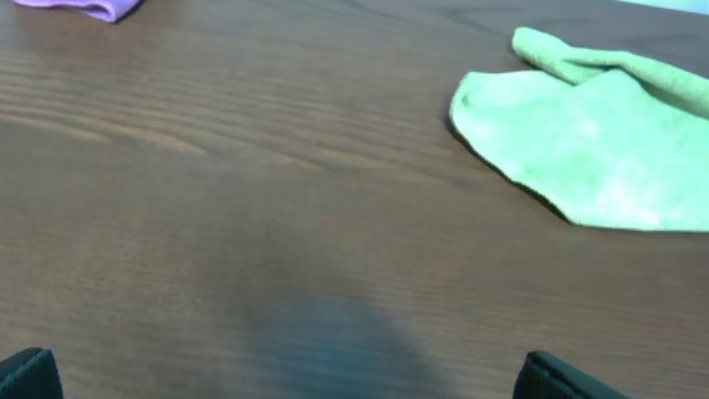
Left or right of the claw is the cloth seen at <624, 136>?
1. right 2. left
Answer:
1.
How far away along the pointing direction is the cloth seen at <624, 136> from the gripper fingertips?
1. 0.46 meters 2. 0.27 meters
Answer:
2.
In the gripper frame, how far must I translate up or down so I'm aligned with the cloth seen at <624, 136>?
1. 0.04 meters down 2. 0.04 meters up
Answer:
1.
